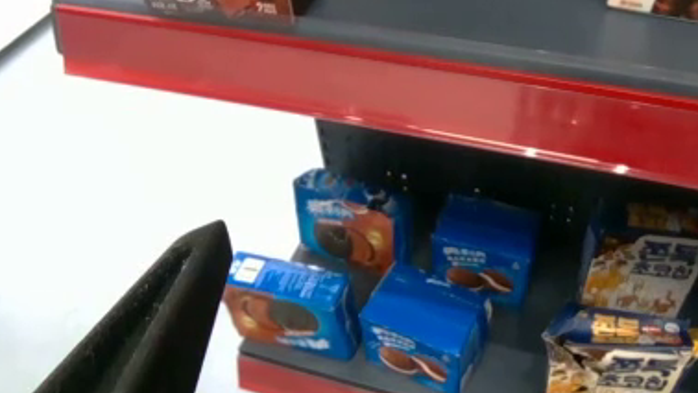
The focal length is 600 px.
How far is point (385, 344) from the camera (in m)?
0.610
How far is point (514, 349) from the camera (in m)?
0.660
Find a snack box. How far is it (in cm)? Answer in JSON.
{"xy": [353, 214], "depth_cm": 68.1}
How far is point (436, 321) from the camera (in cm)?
58.6
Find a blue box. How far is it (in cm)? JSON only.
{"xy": [484, 235], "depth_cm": 66.0}
